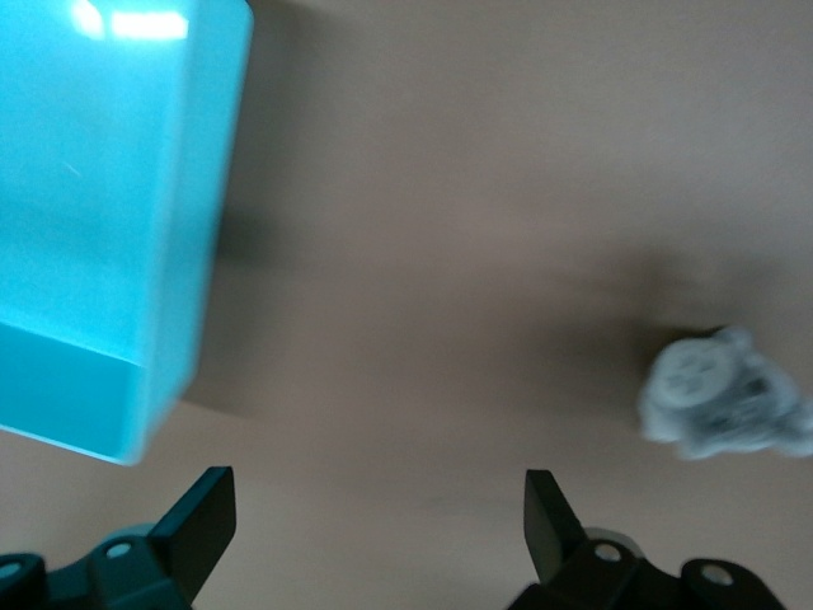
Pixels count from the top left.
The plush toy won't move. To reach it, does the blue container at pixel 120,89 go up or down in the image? down
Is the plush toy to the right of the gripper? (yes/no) Yes.
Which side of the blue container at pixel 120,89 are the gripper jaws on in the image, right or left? right
